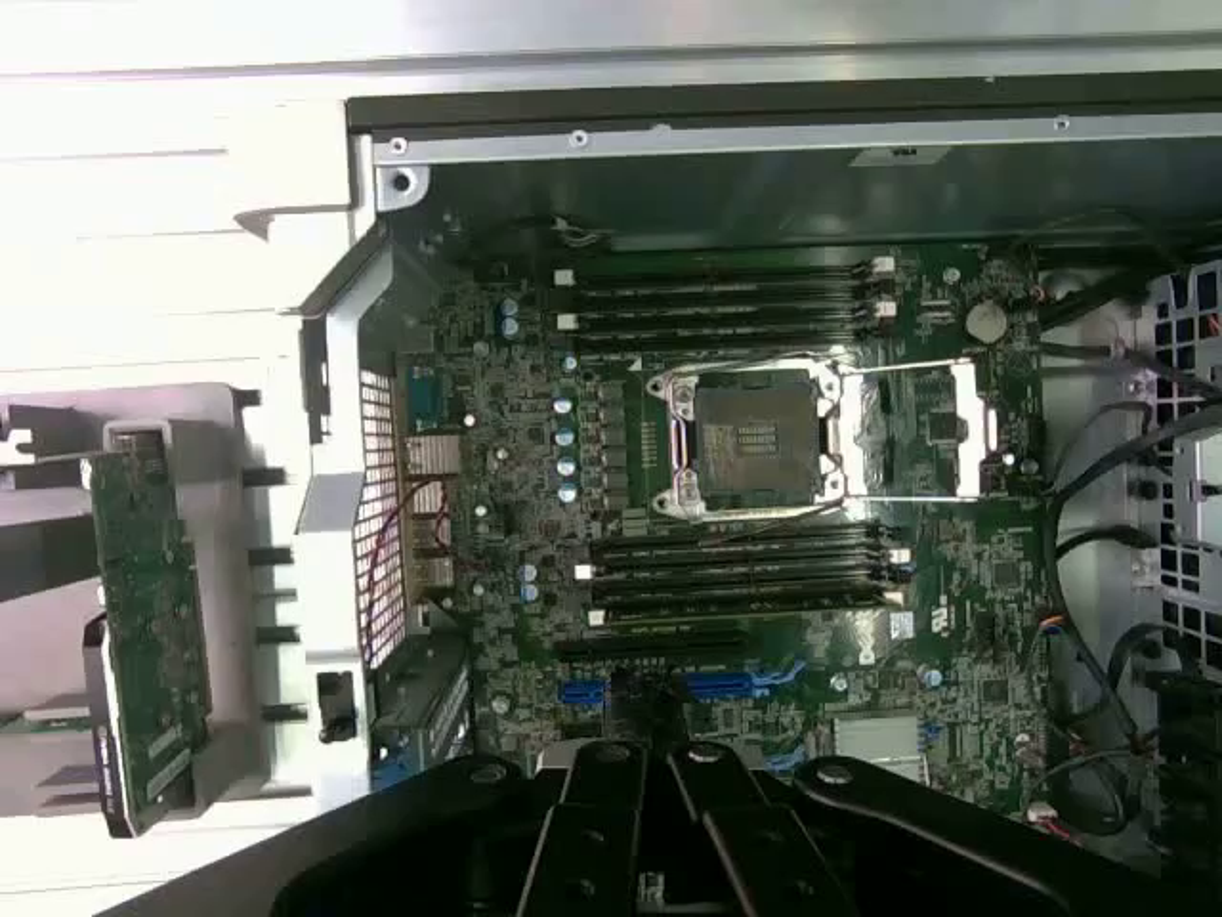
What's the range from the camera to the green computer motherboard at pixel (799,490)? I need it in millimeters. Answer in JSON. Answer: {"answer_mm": 360}
